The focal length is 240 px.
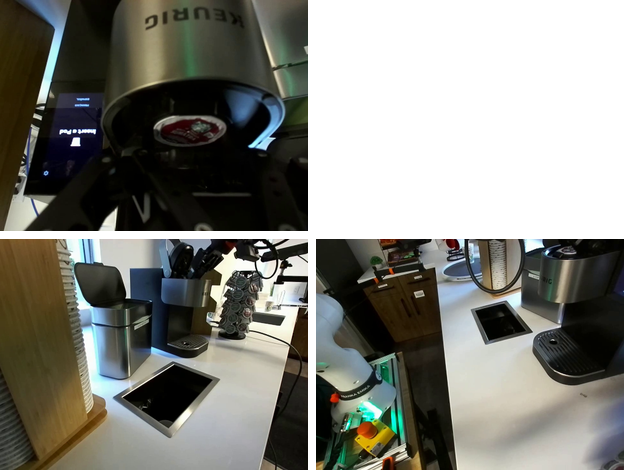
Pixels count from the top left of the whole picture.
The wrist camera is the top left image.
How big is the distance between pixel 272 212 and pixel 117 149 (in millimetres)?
138

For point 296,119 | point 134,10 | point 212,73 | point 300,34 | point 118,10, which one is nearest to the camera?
point 212,73

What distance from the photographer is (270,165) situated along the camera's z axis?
0.116 meters

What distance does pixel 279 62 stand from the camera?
306 millimetres

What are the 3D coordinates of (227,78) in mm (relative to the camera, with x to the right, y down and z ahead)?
(36, -18, 118)

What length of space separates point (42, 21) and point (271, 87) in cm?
43.1

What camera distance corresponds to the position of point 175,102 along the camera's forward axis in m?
0.138

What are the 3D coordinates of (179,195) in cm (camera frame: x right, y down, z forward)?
(0.9, 2.9, 8.7)

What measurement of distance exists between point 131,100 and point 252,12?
0.331 ft

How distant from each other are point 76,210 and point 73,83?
201 mm

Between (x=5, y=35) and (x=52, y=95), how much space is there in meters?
0.194

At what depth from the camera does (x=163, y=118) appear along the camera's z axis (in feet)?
0.482

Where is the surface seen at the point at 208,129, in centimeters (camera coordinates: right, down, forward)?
(3.6, 0.9, 15.8)

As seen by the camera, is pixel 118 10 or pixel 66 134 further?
pixel 66 134

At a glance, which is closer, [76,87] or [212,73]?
[212,73]

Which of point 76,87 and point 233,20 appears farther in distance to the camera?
point 76,87

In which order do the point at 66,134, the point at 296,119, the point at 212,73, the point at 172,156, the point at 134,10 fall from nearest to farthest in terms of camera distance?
1. the point at 212,73
2. the point at 134,10
3. the point at 172,156
4. the point at 66,134
5. the point at 296,119

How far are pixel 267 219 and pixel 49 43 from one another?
453 millimetres

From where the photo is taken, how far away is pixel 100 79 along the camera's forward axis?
0.263 meters

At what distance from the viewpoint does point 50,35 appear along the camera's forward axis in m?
0.435

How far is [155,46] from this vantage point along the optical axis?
0.423ft

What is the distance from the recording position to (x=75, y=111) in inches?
9.62

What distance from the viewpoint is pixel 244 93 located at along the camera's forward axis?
130 mm
